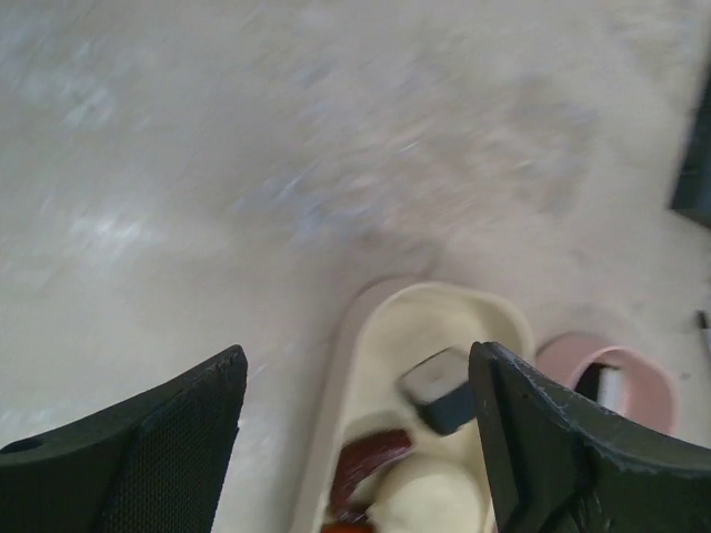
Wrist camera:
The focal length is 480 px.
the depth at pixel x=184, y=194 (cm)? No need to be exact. 24 centimeters
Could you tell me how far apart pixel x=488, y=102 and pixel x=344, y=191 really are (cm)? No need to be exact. 10 centimeters
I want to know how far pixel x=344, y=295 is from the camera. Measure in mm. 265 millimeters
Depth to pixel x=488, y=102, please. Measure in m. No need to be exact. 0.28 meters
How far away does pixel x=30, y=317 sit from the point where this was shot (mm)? 222 millimeters
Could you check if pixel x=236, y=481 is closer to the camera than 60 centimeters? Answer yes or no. yes
